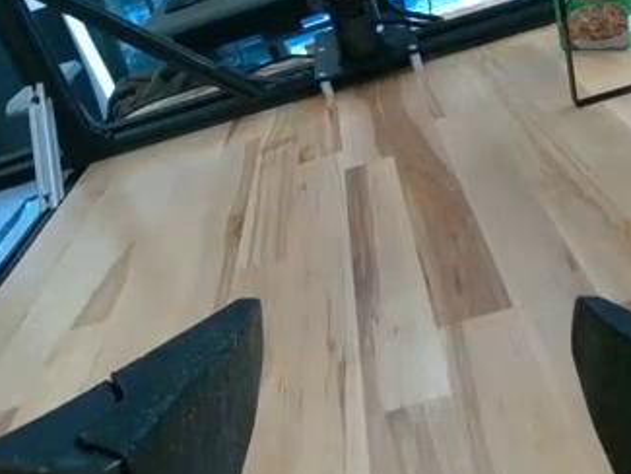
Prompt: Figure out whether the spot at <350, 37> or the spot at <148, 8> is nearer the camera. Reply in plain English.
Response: The spot at <350, 37>.

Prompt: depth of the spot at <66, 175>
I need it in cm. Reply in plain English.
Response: Maybe 77.7 centimeters.

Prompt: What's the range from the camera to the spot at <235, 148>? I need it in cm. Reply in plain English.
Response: Around 67.9 centimeters.

